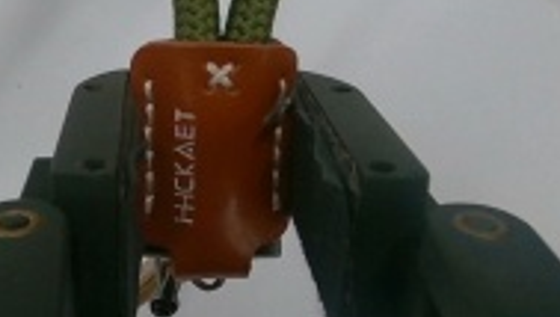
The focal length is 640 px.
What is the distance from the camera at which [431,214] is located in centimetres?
8.4

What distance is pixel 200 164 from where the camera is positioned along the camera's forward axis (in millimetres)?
101

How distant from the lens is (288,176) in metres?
0.108

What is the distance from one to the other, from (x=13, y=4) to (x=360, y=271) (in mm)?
200

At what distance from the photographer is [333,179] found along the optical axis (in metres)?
0.089

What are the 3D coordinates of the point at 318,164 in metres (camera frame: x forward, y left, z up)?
(0.093, -0.005, -0.001)

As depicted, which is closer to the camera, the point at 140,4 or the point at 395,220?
the point at 395,220

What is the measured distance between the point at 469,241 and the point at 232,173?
38mm

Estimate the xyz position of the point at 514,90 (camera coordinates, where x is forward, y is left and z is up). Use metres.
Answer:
(0.274, -0.091, 0.028)

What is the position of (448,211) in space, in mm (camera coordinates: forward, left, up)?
(85, -20, -7)

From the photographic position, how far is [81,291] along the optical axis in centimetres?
7.9

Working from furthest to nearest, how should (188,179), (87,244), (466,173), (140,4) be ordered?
(466,173) > (140,4) > (188,179) > (87,244)

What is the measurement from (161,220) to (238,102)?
2.3cm

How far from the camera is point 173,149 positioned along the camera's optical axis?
3.94 inches

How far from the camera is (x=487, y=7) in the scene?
27.3 centimetres

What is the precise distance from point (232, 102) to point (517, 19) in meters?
0.208

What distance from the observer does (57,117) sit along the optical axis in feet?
0.770

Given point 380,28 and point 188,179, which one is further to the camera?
point 380,28

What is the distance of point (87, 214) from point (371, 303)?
0.125 ft

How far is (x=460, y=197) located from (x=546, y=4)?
0.284 feet

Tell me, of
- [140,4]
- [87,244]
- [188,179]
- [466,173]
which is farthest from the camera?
[466,173]

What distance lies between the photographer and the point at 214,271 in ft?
0.350

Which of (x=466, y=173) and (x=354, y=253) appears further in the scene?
(x=466, y=173)
